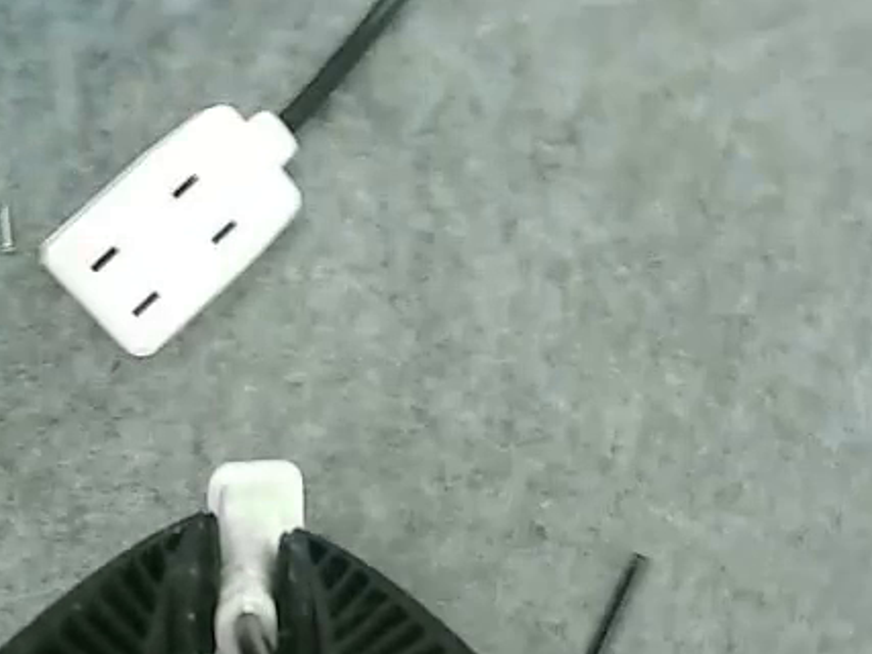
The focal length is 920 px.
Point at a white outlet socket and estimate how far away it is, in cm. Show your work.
Pixel: (176, 227)
Edge pixels: (86, 309), (285, 127)
Size in pixels = sqrt((285 - 86)**2 + (309 - 127)**2) = 270 px
True size ~ 5.9 cm
Distance = focal length * true size / size in pixels = 920 * 5.9 / 270 = 20.1 cm
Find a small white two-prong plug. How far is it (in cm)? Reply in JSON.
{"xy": [254, 509], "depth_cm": 14.7}
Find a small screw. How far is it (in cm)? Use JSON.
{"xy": [5, 227], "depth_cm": 19.4}
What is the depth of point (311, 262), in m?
0.22
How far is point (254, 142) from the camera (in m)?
0.19
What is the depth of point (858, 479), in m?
0.29
